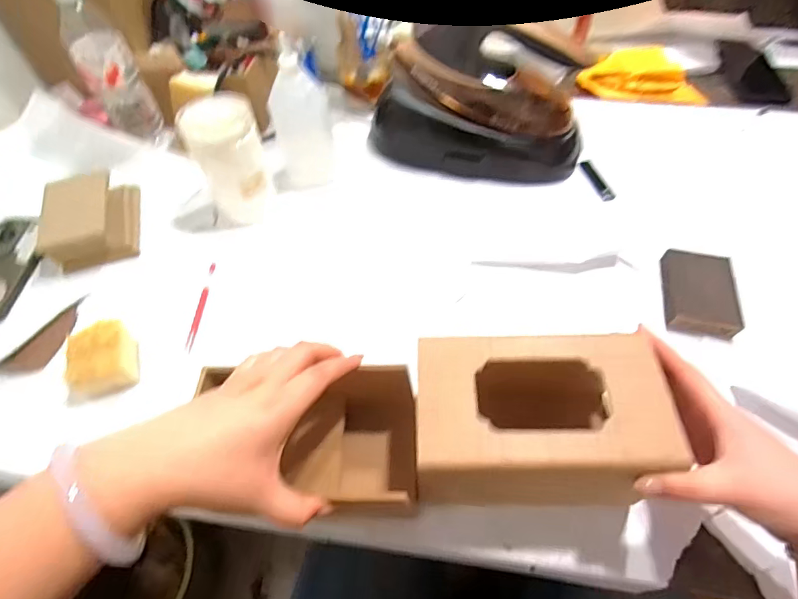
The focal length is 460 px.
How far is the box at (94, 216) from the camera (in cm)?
61.4
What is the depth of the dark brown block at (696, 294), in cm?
52.0
